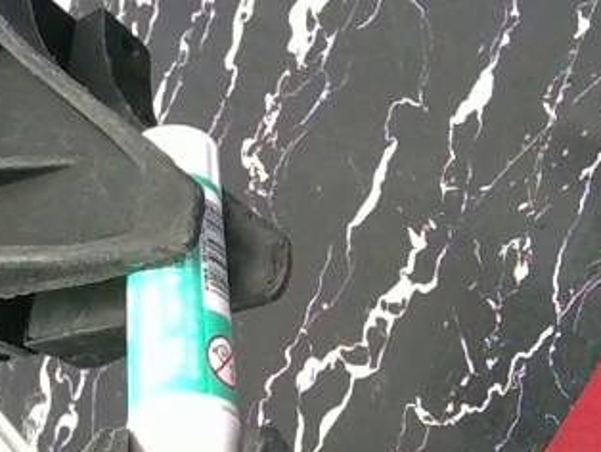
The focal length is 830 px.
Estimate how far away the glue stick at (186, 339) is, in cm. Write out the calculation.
Real size ~ 1.9 cm
Opposite edges: (126, 341), (230, 339)
Size in the image = sqrt((230 - 126)**2 + (341 - 339)**2) = 104 px
Distance from the camera = focal length * real size / size in the image = 830 * 1.9 / 104 = 15.2 cm
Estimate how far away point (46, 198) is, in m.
0.17
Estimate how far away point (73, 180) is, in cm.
16.4
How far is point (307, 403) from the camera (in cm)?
44.8
